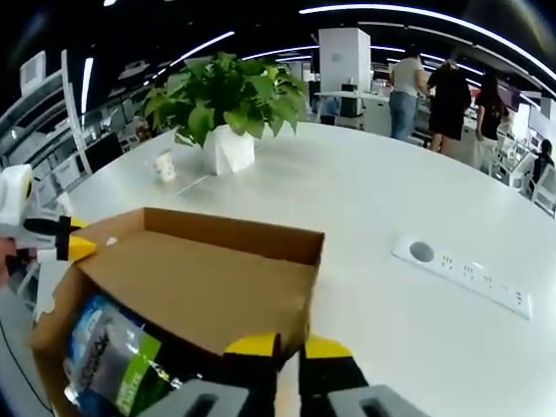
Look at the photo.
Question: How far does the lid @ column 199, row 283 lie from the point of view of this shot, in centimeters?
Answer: I'd say 17.6 cm.

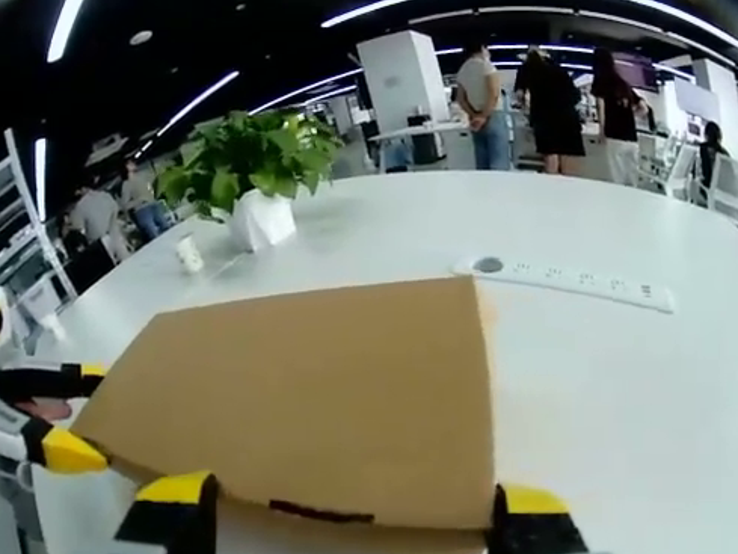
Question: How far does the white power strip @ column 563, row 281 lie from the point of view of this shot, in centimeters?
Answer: I'd say 32.8 cm.

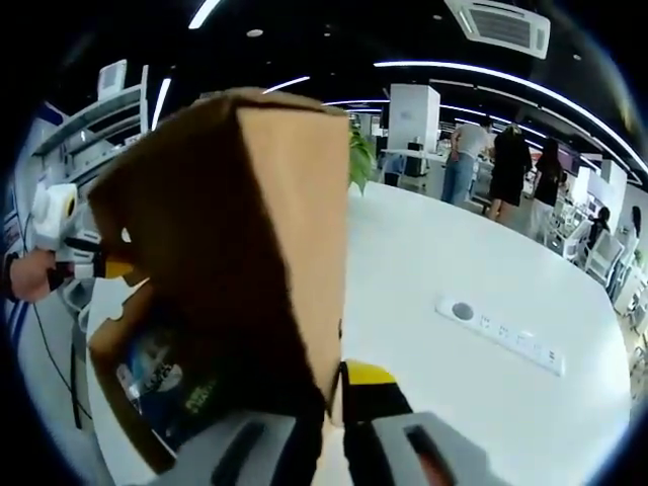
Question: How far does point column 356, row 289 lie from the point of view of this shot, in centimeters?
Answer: I'd say 35.6 cm.

